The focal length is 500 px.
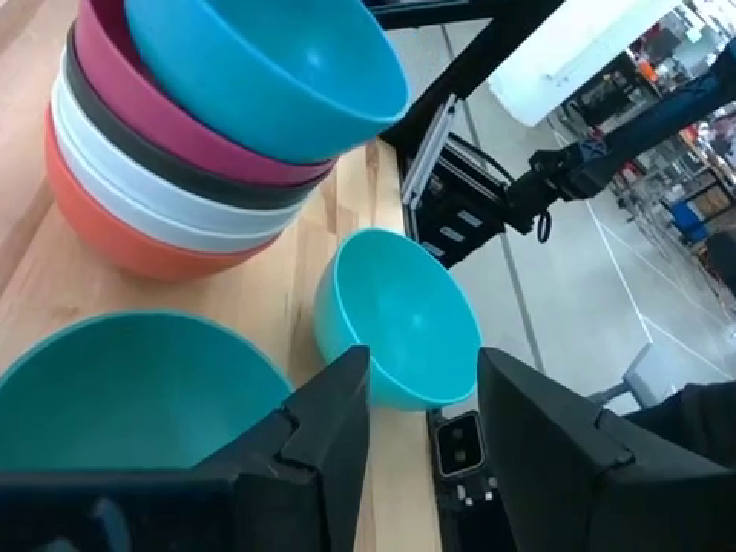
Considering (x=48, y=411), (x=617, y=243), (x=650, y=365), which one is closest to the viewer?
(x=48, y=411)

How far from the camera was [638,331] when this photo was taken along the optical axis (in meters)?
3.505

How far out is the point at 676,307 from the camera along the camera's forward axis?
442.2cm

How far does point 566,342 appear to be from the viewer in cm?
266.9

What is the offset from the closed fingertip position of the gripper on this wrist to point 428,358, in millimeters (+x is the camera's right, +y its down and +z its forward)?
(38, 49, 306)

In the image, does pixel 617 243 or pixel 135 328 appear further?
pixel 617 243

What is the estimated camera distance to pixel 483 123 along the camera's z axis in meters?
3.585

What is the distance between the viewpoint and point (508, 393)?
0.279 feet

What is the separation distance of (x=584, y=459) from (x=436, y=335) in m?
0.367

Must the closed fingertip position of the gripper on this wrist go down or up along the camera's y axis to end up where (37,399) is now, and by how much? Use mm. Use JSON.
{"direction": "down", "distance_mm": 33}

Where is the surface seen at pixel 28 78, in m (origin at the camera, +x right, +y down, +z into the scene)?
(-0.239, -0.139, 0.354)

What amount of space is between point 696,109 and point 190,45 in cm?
66.8

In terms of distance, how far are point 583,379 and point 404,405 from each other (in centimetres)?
253.8

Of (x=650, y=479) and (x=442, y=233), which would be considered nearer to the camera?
(x=650, y=479)

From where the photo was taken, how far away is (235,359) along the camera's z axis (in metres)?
0.268

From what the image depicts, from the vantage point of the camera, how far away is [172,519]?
3.6 cm

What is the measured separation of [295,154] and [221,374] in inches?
4.96

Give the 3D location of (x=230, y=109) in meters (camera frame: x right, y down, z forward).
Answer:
(-0.057, -0.069, 0.208)

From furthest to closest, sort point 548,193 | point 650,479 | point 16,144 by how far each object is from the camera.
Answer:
point 548,193, point 16,144, point 650,479

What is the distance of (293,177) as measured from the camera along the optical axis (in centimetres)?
25.2

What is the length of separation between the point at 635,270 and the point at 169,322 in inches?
185.71

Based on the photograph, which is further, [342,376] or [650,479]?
[342,376]

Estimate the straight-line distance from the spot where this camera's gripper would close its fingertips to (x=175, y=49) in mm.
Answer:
166

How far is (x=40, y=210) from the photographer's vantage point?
308 millimetres

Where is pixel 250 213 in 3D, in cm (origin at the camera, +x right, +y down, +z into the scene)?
(-6.1, -3.2, 26.2)

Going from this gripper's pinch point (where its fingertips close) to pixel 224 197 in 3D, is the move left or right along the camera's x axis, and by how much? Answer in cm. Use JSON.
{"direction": "left", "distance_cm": 8.3}

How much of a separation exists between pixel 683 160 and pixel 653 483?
18.480ft
